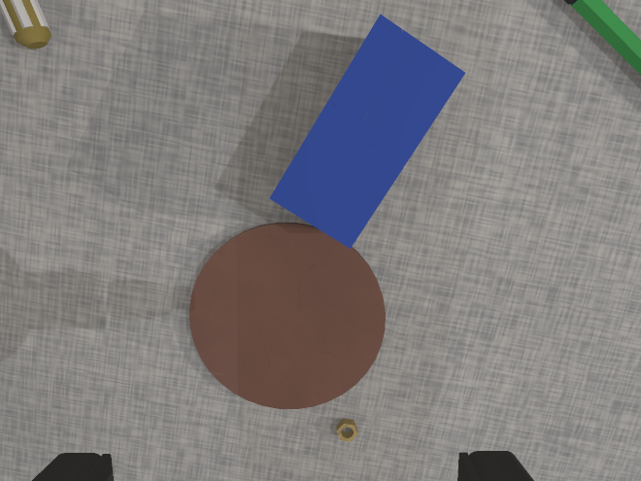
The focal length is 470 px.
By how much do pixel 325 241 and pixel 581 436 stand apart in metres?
0.168

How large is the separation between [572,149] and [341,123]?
0.113m

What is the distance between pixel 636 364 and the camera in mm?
230

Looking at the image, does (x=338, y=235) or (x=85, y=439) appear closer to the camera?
(x=338, y=235)

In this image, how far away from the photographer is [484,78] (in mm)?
205

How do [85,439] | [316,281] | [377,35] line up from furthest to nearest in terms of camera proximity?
[85,439]
[316,281]
[377,35]

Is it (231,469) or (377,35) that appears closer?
(377,35)

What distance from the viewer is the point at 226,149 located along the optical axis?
0.703 ft

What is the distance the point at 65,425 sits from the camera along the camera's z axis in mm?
244

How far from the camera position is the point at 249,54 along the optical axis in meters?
0.206

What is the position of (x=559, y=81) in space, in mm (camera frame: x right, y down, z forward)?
(105, -70, 205)

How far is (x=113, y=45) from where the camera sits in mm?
207

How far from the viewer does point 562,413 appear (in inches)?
9.29

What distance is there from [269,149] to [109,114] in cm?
7.3

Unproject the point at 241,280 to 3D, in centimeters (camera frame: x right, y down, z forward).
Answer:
(-3.7, 1.9, 22.2)

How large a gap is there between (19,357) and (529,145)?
267 millimetres

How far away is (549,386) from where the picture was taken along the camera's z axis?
0.233m

